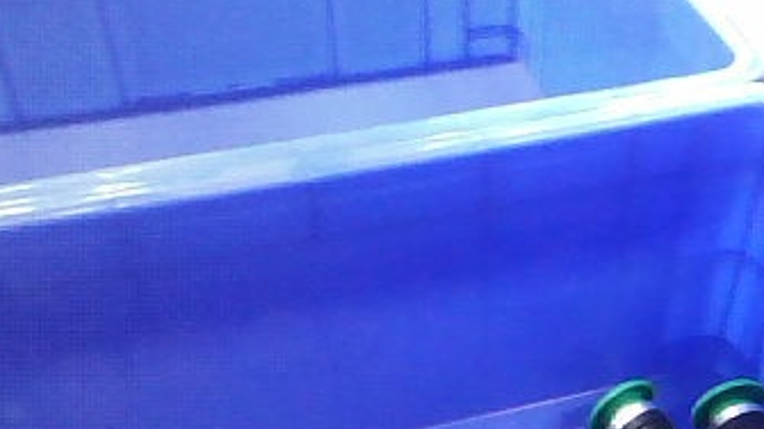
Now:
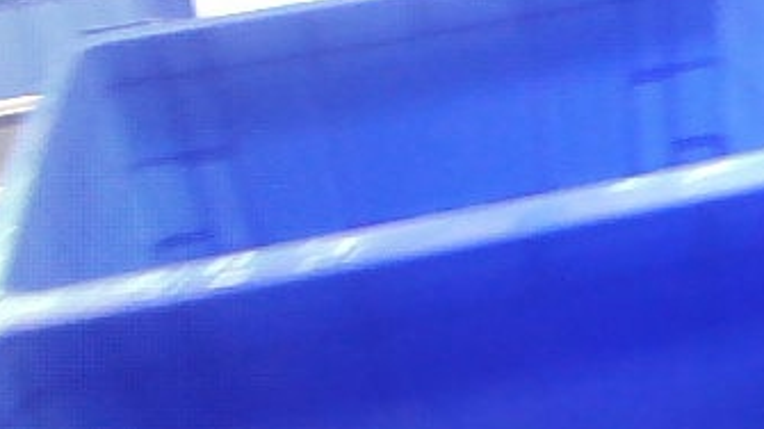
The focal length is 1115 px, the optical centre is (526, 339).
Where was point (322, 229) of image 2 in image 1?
[92, 101]
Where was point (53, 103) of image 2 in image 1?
out of view
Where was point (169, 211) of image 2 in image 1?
out of view
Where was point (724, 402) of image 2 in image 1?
[497, 334]
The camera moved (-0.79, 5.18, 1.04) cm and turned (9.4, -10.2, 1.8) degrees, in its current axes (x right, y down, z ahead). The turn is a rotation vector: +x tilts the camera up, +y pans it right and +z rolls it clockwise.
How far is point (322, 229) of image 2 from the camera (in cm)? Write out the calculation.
Match in image 1: (92, 101)
Lens distortion: small
With the camera's turn undone = (92, 101) rotated by (-9.4, 10.2, -1.8) degrees = (310, 305)
Parallax in y = 305 − 229 = 76 px
Pixels from centre = 305 − 339 = -34 px
Depth = (focal length × move down − pixels from centre × move ahead) ÷ parallax = (1115 × 5.18 − (-34) × 1.04) ÷ 76 = (5775.7 − (-35.36)) ÷ 76 = 5811.06 ÷ 76 = 76.5 cm
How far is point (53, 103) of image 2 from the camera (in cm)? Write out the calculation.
Match in image 1: out of view, so can't triangulate
Estimated depth ≈ 58.9 cm
